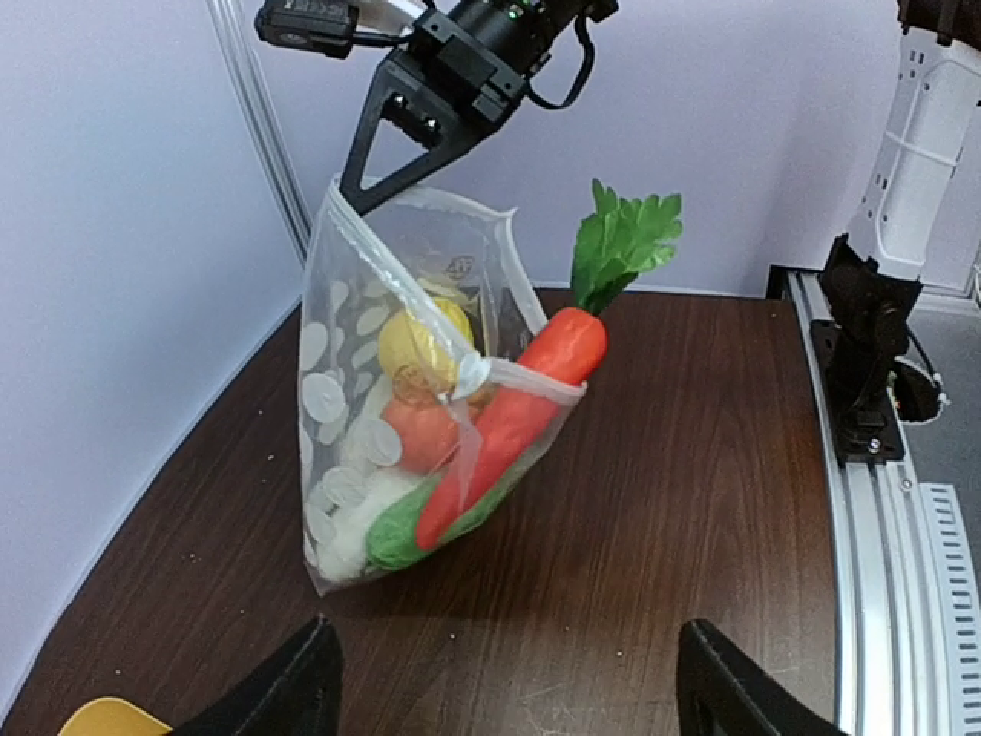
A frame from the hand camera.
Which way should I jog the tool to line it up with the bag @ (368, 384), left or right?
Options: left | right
left
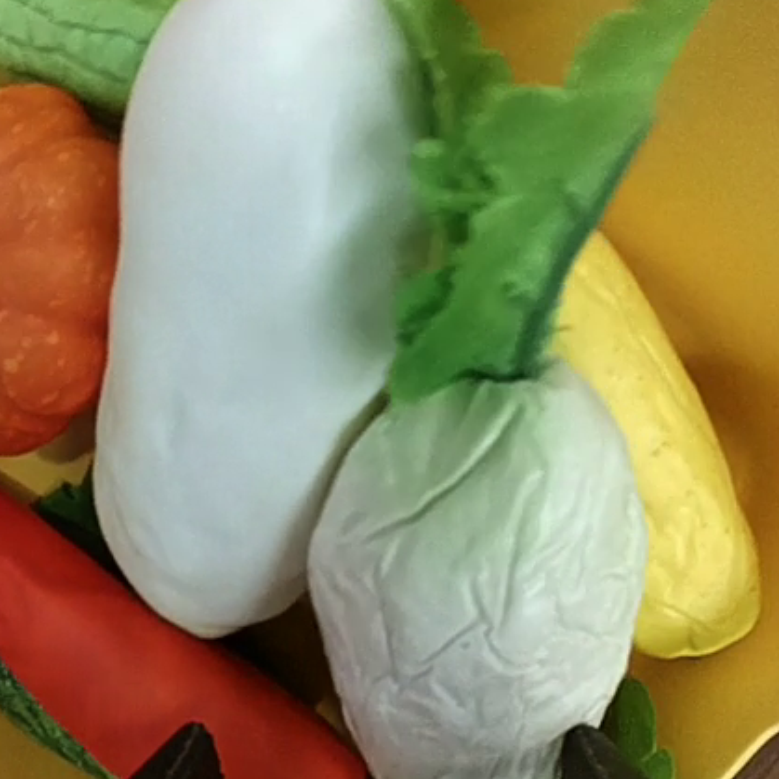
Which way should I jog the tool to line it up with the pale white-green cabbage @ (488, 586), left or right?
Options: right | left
right
